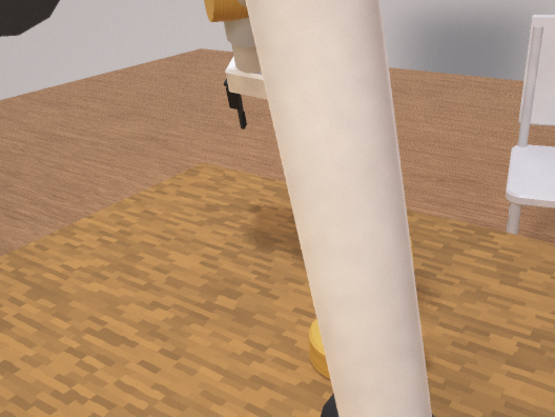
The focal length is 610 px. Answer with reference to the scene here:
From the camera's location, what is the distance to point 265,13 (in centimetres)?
24.2

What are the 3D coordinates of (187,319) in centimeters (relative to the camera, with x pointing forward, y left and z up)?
(76.1, 11.2, -13.8)

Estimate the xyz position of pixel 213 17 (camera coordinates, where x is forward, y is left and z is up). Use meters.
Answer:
(0.736, 0.076, 0.229)

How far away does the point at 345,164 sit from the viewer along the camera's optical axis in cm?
26.4

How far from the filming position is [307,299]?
2.590 feet

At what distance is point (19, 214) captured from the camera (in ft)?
8.852

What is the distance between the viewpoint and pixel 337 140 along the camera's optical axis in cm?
25.9

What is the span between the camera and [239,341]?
0.716 m

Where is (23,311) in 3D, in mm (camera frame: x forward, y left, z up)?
(795, 328, -133)

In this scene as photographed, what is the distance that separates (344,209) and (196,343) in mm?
486

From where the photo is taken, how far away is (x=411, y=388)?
33.0 cm

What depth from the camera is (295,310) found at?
76.9 cm

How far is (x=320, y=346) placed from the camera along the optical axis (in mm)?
645
